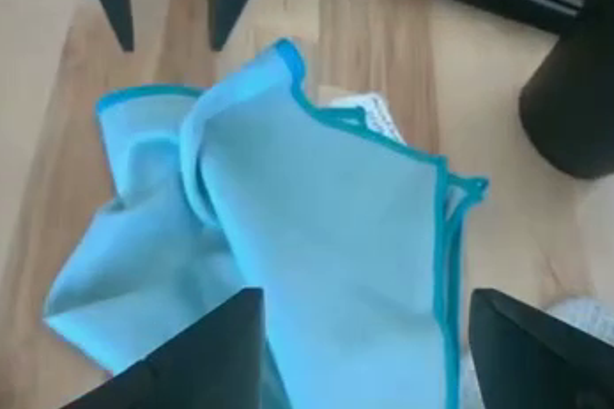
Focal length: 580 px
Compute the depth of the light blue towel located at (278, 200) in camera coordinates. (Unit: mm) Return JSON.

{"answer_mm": 267}

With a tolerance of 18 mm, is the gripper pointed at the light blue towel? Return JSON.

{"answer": false}

